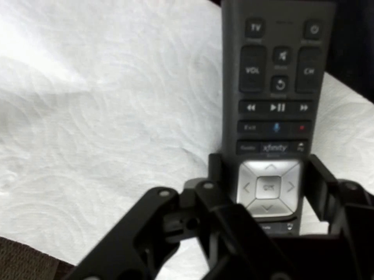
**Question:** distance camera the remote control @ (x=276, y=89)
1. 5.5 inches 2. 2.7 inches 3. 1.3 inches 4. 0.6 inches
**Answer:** 1

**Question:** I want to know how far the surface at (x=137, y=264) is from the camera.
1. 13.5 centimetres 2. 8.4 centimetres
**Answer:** 2

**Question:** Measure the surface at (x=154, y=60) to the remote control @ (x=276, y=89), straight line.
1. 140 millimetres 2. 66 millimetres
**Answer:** 2

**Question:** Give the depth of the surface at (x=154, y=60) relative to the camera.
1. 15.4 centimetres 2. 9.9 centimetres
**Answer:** 1

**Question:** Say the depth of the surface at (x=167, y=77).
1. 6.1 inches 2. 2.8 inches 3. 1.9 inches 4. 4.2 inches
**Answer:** 1

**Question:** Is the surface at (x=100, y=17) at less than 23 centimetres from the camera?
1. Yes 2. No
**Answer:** 1

